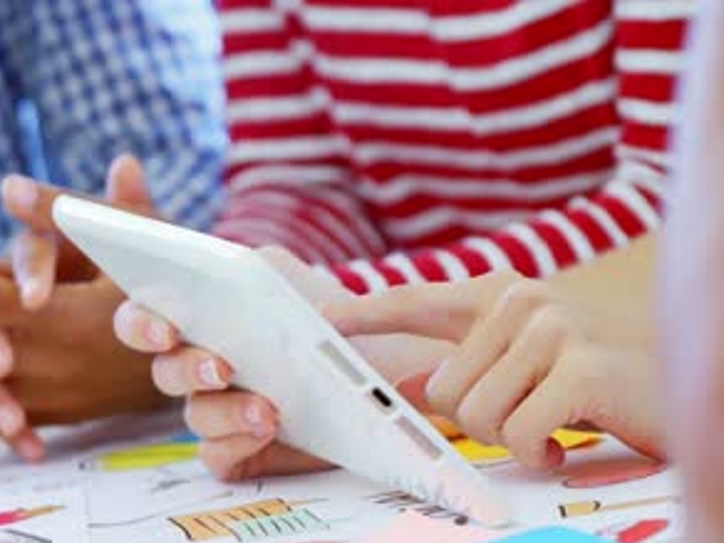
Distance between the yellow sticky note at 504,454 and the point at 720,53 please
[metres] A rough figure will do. About 0.42 metres, straight-line.
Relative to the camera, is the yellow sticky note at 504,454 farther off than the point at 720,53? Yes.
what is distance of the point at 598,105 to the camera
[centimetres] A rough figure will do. I'd estimate 153 centimetres.
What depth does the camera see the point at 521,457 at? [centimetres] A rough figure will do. Depth: 116 centimetres.
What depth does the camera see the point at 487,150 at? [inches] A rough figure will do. Estimated at 63 inches.
